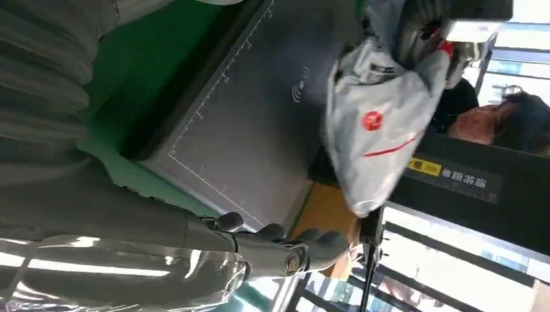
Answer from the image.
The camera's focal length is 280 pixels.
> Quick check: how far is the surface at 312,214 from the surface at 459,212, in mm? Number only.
310
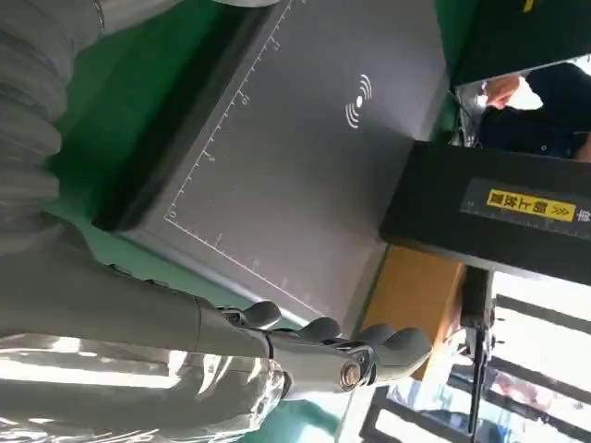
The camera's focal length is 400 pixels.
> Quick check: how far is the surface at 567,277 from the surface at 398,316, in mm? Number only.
268
